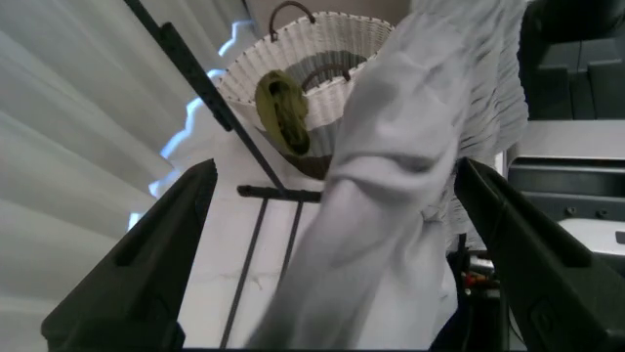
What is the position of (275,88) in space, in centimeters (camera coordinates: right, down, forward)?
(-8.3, -21.2, 75.8)

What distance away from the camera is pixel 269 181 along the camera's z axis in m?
1.264

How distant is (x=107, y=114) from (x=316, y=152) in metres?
0.775

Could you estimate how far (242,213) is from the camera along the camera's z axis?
1.232 m

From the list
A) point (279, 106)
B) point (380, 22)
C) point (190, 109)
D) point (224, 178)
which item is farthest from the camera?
point (190, 109)

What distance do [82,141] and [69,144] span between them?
0.041m

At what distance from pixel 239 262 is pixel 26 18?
968 mm

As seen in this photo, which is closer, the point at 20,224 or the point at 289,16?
the point at 20,224

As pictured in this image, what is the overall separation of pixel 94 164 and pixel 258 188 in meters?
0.578

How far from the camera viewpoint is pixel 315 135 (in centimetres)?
93.7

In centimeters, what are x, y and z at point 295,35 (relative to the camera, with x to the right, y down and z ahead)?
(-4.8, -44.7, 99.8)

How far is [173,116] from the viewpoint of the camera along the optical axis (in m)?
1.458

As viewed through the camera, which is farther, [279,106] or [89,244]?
[89,244]

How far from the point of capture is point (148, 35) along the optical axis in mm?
1244

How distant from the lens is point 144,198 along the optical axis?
130.8cm

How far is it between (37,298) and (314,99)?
1.078m

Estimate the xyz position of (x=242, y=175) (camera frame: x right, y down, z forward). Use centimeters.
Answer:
(-28.2, -0.9, 131.8)

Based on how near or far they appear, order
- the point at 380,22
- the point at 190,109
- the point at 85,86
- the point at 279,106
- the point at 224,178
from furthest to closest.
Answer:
the point at 190,109
the point at 224,178
the point at 85,86
the point at 380,22
the point at 279,106

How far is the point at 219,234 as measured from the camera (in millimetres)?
1218

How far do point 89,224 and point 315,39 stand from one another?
104.0 centimetres

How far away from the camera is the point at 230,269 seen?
113.4 cm

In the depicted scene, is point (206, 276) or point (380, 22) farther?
point (206, 276)

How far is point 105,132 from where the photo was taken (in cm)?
114.1
